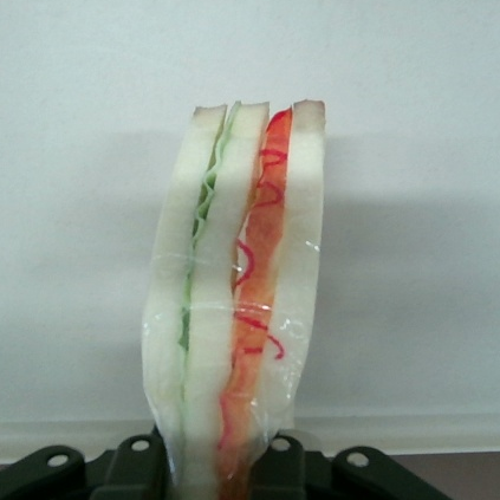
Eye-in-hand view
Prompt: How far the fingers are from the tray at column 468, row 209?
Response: 15.7 cm.

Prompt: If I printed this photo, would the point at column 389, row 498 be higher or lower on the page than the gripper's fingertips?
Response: Lower.

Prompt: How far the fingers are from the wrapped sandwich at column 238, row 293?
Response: 6.0 cm.

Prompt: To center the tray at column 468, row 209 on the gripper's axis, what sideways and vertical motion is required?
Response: Right by 11.9 cm and up by 6.7 cm.

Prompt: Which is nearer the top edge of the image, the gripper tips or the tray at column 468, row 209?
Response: The tray at column 468, row 209.

